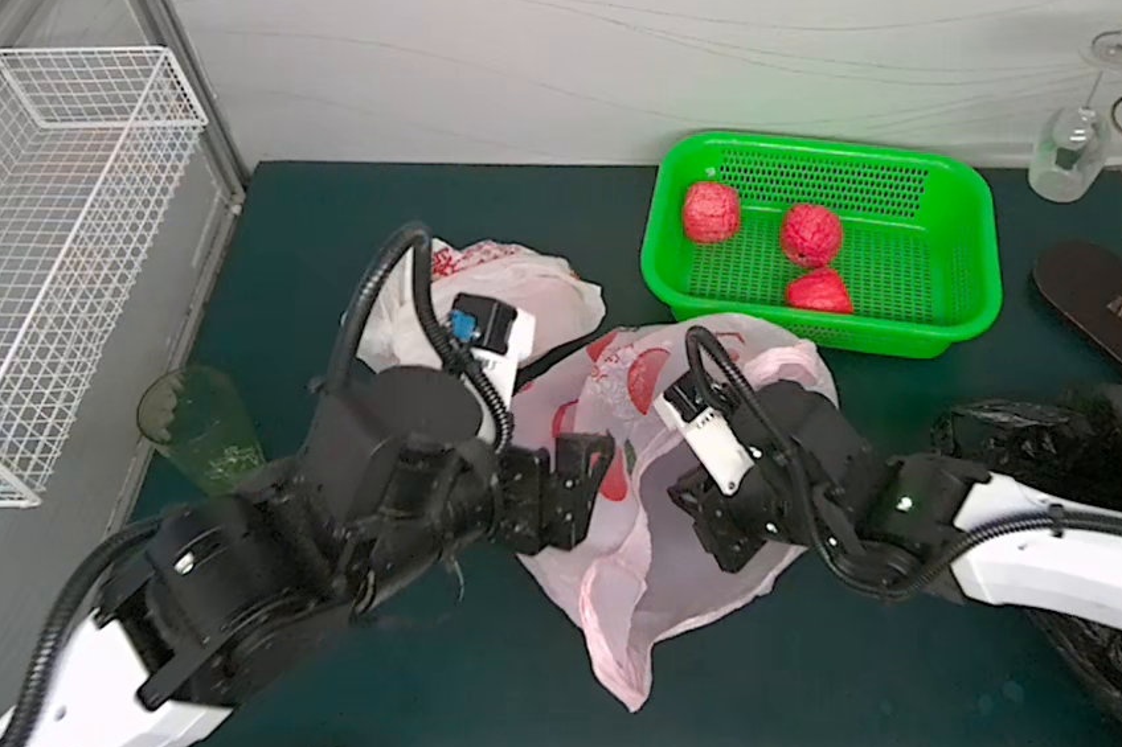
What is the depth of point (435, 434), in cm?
44.8
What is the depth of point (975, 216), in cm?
107.8
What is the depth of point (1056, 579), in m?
0.527
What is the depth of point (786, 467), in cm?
61.0
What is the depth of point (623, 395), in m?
0.854
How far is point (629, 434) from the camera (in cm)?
83.9
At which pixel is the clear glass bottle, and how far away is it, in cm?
(1069, 156), 97.8 cm
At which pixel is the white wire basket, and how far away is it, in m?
(25, 193), 0.779 m
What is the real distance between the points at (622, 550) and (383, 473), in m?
0.368
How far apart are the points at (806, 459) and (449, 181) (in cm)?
73.2
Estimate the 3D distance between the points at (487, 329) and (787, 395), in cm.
21.1
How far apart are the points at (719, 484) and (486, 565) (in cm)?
21.3
